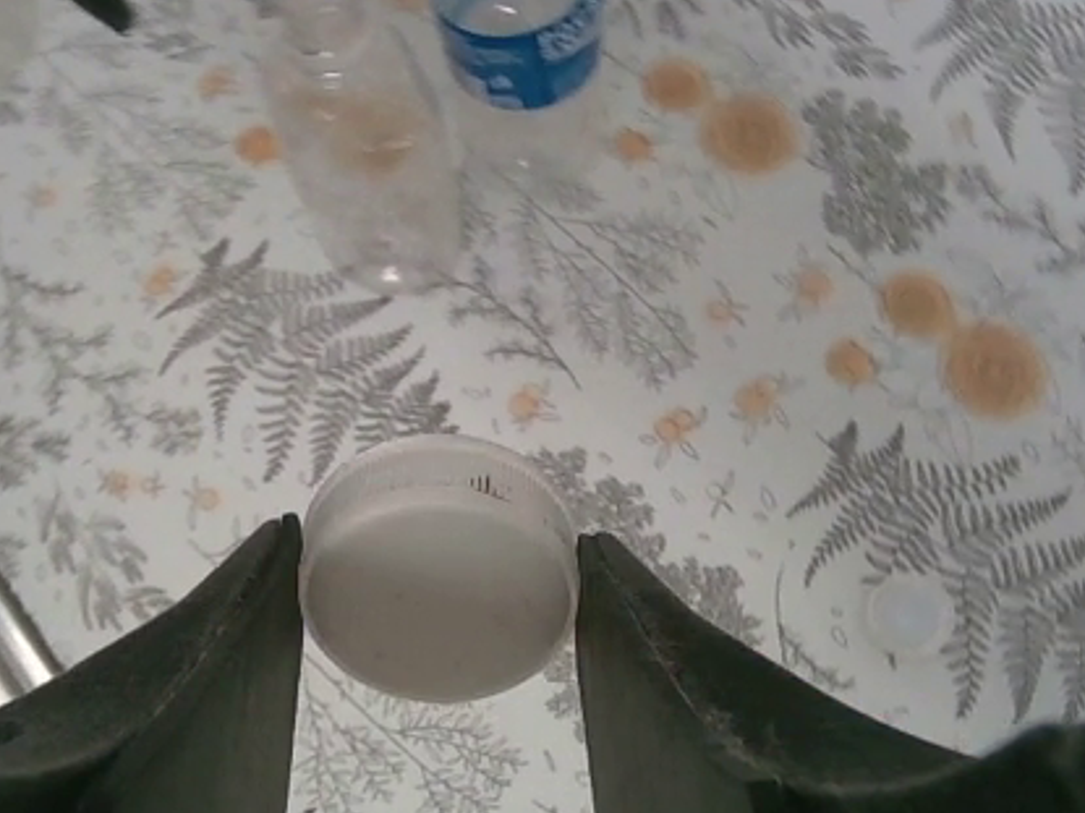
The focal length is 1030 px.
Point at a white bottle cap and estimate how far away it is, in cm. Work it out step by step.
Pixel: (437, 539)
Edge pixels: (439, 437), (439, 704)
Apparent span = 704 - 437 = 267 px
Real span ≈ 3.9 cm
Depth = focal length × real span / apparent span = 1030 × 3.9 / 267 = 15.0 cm
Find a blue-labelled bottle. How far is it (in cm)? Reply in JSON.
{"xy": [513, 6], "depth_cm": 35.6}
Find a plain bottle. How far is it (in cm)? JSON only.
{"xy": [359, 134], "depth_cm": 36.7}
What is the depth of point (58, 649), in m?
0.428
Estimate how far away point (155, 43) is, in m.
0.518
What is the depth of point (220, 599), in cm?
11.0
